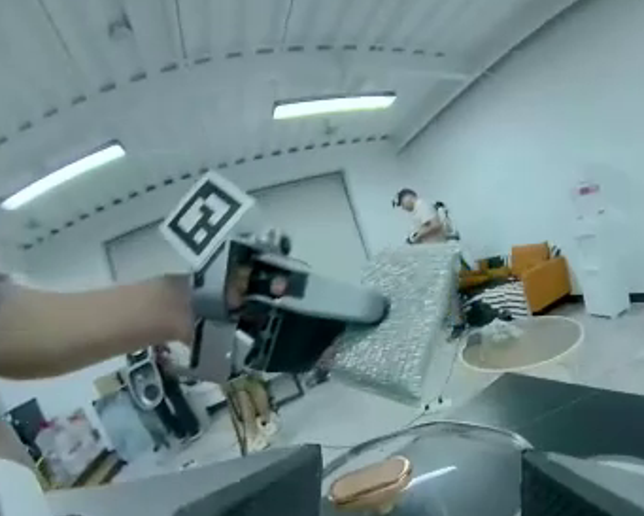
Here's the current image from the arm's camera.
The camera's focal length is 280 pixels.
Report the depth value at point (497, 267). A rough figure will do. Roughly 119 in
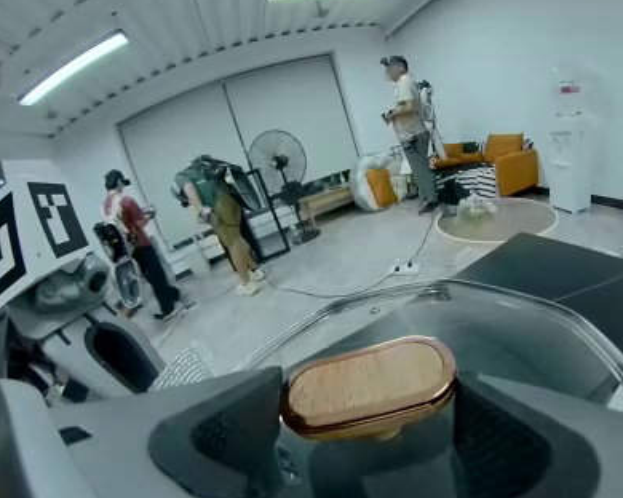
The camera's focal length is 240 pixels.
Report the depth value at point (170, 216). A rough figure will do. Roughly 144 in
